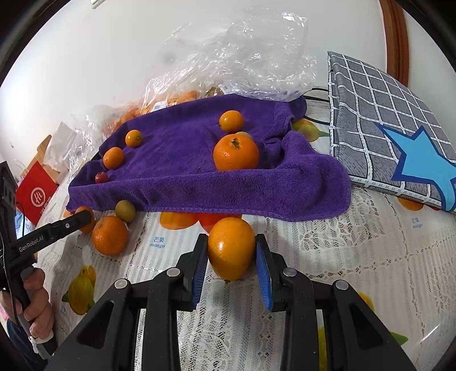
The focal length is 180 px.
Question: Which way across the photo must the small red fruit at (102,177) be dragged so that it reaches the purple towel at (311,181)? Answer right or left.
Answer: right

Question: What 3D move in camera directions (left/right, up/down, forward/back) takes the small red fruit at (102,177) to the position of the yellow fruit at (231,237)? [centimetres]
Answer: right: 19.9 cm / down: 5.3 cm / back: 11.2 cm

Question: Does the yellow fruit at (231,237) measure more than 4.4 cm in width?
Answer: no

